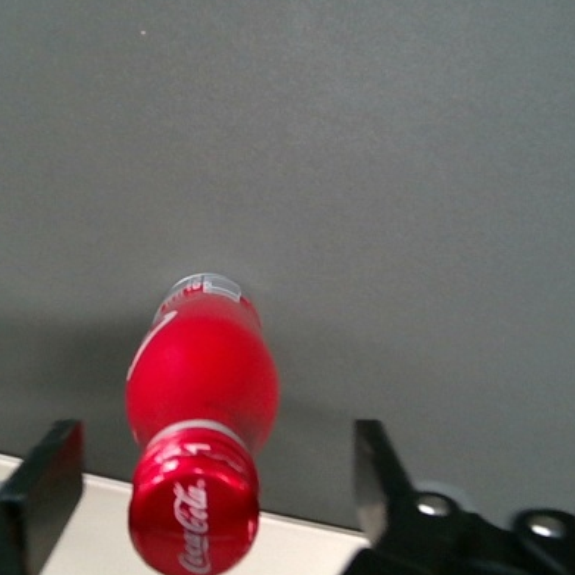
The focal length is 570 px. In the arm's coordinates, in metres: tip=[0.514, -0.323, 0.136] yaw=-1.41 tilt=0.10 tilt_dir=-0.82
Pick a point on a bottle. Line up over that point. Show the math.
Bottle: pixel (202, 386)
Going straight down, the gripper lands at: (210, 438)
Offset right in the picture ≈ -0.002 m
Offset up in the picture ≈ 0.018 m
Picture right, in the arm's axes = (cos(yaw), sin(yaw)) = (cos(-1.41), sin(-1.41)) = (0.160, -0.987)
Picture up, in the arm's axes = (-sin(yaw), cos(yaw)) = (0.987, 0.160)
Move = offset right · picture right + offset up · picture up = -0.002 · (0.160, -0.987) + 0.018 · (0.987, 0.160) = (0.017, 0.005) m
Goal = tip + move = (0.514, -0.323) + (0.017, 0.005) = (0.531, -0.318) m
Distance to move = √(0.017² + 0.005²) = 0.018 m
Lined up before moving (within 0.02 m)? 0.018 < 0.02, so yes
